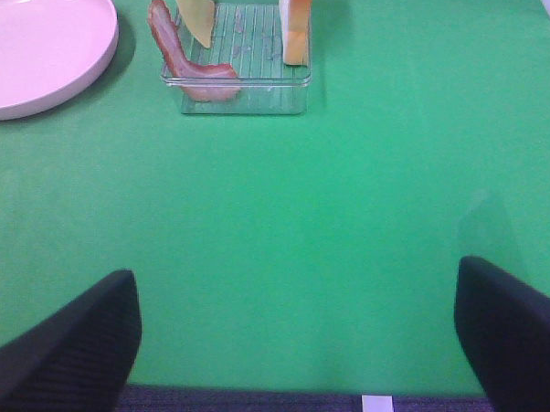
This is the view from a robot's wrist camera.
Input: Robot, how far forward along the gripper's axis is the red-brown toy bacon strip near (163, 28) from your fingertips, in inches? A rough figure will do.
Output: About 13 in.
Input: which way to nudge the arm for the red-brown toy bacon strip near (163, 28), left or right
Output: Left.
